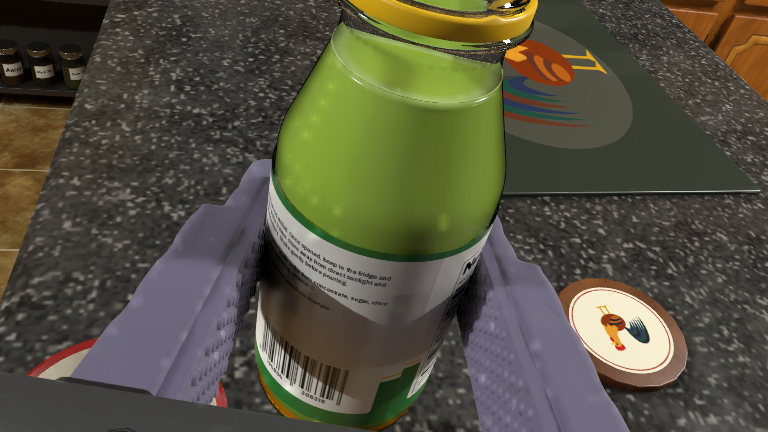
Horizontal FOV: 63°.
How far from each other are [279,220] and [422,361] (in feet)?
0.191

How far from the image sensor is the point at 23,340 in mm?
355

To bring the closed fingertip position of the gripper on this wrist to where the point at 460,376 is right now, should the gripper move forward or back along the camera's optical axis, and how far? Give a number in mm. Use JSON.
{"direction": "forward", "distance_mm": 178}

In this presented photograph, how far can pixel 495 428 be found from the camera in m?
0.126

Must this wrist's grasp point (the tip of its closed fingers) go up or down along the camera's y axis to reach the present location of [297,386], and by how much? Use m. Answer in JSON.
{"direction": "down", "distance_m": 0.048}

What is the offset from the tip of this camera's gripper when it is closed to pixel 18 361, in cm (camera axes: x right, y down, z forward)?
(-19.5, 8.0, 13.7)

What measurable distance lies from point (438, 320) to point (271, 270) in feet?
0.145

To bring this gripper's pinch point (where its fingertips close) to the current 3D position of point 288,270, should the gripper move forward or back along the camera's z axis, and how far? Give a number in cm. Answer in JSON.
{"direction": "back", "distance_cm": 5.7}

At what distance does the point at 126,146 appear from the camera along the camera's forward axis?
49.4 centimetres

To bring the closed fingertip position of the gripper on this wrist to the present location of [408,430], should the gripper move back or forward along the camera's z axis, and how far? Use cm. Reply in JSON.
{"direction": "forward", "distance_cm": 14.5}

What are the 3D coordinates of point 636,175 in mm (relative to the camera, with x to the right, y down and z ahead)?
(229, -37, 574)

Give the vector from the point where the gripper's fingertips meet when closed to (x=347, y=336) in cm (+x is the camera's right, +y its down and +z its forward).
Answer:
(-0.4, 3.0, -5.3)

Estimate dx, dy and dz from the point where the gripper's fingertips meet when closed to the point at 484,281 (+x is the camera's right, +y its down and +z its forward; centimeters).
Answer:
(3.0, 1.7, -5.3)

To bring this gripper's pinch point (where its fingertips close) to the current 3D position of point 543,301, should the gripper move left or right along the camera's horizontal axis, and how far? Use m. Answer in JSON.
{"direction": "right", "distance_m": 0.042}

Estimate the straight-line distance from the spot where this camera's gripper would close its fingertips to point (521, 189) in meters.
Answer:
0.344

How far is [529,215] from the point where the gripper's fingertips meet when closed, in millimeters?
329

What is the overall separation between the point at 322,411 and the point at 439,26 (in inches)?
4.52

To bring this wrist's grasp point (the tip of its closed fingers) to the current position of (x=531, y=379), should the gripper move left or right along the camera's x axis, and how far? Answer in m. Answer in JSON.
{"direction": "right", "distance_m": 0.032}

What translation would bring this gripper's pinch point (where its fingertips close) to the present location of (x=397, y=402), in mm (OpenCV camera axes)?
(9, 54, -26)

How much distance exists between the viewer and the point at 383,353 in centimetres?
16.0
